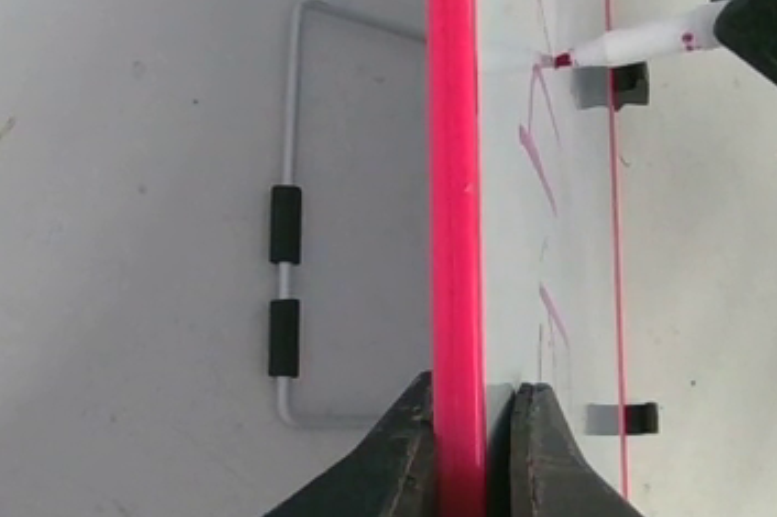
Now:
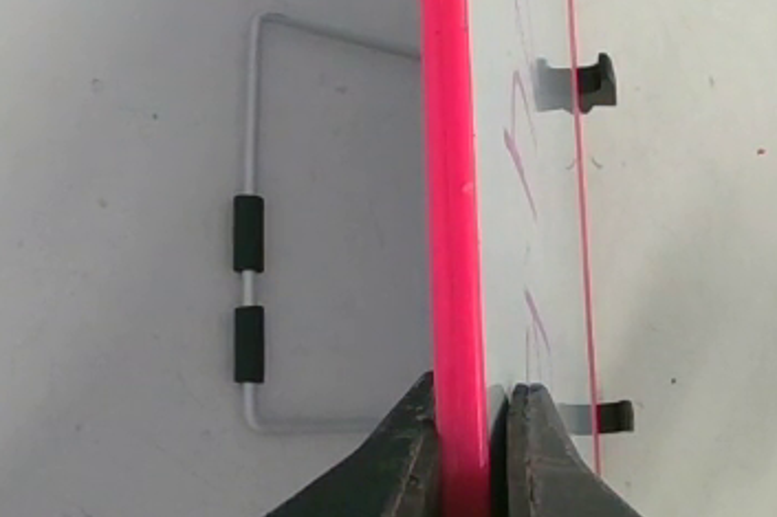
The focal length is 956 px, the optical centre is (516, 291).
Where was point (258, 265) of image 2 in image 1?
[294, 257]
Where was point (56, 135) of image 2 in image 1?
[97, 118]
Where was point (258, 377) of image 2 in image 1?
[292, 371]
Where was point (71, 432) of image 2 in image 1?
[106, 423]
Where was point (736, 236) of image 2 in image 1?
[756, 239]
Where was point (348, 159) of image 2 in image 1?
[385, 151]
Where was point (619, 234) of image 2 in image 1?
[645, 234]
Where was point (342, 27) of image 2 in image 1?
[382, 16]
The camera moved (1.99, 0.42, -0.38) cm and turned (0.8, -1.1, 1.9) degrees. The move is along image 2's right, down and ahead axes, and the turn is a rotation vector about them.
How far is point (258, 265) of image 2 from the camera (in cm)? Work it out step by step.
Same point in image 1: (294, 257)
Lens distortion: small
Without the rotation = (294, 257) rotated by (-0.8, 1.1, -1.9) degrees = (313, 278)
Shift in x = 313 - 258 = 55 px
Pixels from centre = 313 - 516 = -203 px
Depth = (focal length · move right - pixels from centre · move ahead) / shift = (956 · 1.99 - (-203) · (-0.38)) / 55 = (1902.44 - 77.14) / 55 = 1825.3 / 55 = 33.2 cm
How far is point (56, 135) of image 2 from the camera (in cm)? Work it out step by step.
Same point in image 1: (97, 118)
Lens distortion: small
Without the rotation = (97, 118) rotated by (-0.8, 1.1, -1.9) degrees = (114, 147)
Shift in x = 114 - 56 = 58 px
Pixels from centre = 114 - 516 = -402 px
Depth = (focal length · move right - pixels from centre · move ahead) / shift = (956 · 1.99 - (-402) · (-0.38)) / 58 = (1902.44 - 152.76) / 58 = 1749.68 / 58 = 30.2 cm
